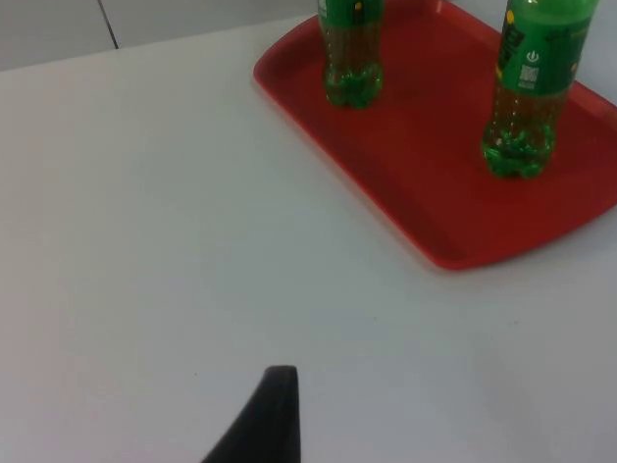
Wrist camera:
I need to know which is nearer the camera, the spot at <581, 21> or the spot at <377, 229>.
spot at <581, 21>

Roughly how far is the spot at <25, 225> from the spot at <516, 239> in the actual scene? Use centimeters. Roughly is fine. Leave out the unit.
43

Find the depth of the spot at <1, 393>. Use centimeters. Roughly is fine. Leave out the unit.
44

